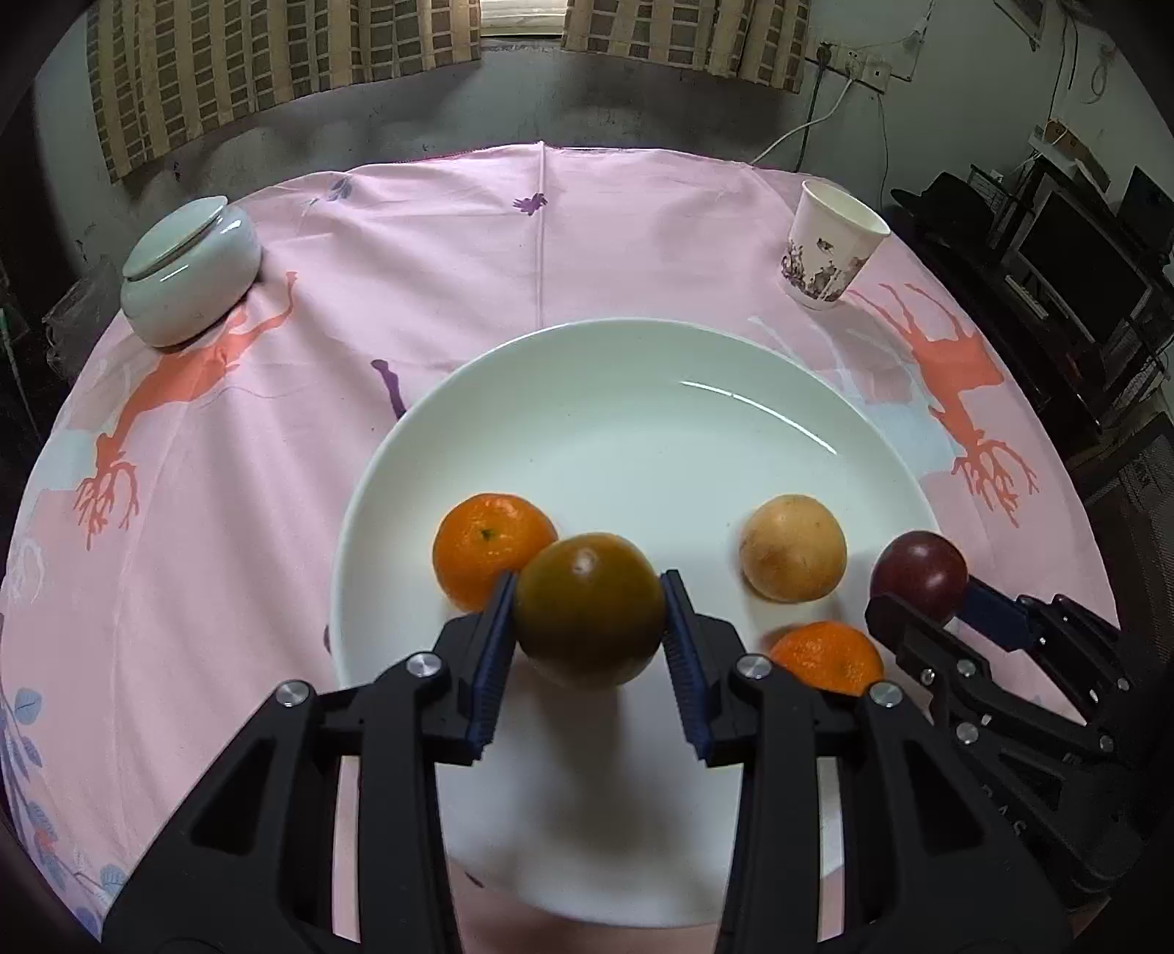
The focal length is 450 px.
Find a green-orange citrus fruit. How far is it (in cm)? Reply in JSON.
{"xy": [588, 609], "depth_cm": 9.5}
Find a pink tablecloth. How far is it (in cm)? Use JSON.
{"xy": [439, 243], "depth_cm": 29.8}
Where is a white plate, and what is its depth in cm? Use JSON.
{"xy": [660, 410], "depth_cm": 21.6}
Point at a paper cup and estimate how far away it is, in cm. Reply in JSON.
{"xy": [833, 245], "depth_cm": 24.7}
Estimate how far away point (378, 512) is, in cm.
15.5
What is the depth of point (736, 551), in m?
0.183
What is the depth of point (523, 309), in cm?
26.7
